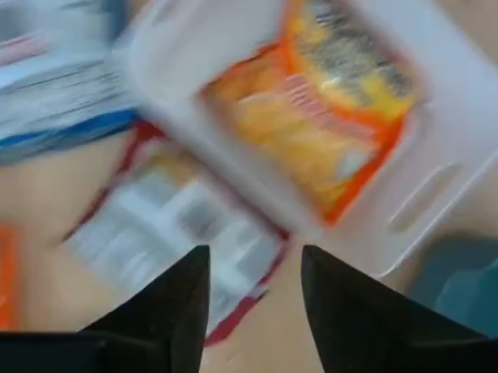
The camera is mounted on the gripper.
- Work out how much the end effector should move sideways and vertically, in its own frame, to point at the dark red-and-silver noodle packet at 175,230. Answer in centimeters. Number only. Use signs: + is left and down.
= [4.1, 4.9]
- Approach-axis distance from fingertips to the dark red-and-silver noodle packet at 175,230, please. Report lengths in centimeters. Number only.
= 12.3
